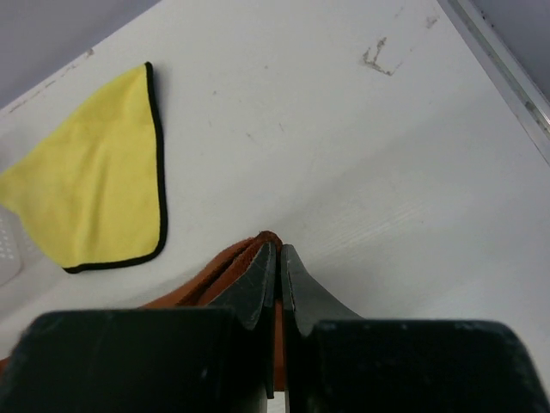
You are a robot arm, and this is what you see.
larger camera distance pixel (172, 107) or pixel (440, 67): Pixel (172, 107).
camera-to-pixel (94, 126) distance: 18.9 inches.
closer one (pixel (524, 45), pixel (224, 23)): Pixel (524, 45).
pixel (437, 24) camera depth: 14.9 inches.
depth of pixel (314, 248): 14.9 inches.
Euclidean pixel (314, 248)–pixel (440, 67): 9.6 inches.
